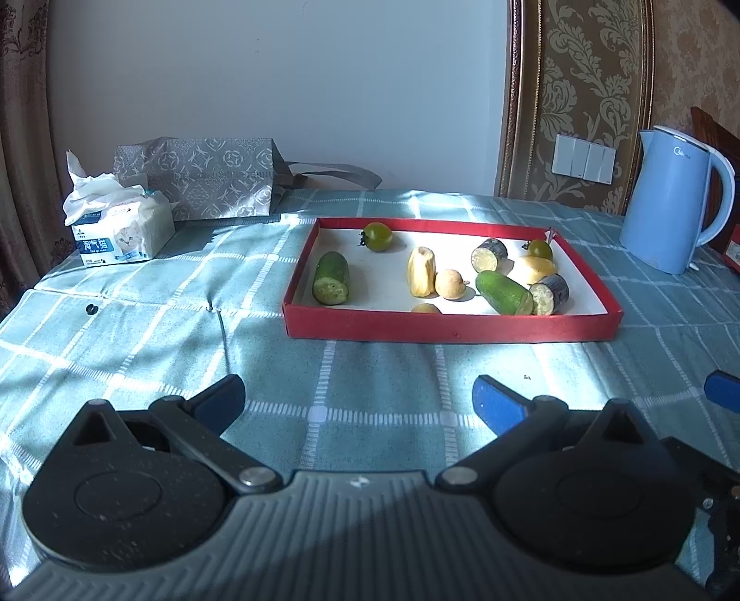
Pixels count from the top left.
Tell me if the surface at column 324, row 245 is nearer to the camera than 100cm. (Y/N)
Y.
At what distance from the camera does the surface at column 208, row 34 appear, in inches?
Close to 22.6in.
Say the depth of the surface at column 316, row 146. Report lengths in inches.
28.6in, roughly.
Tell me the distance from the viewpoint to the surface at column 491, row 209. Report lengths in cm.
About 56.0cm.
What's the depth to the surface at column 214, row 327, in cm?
29.1cm, roughly.
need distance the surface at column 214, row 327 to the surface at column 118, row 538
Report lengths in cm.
Close to 27.2cm.
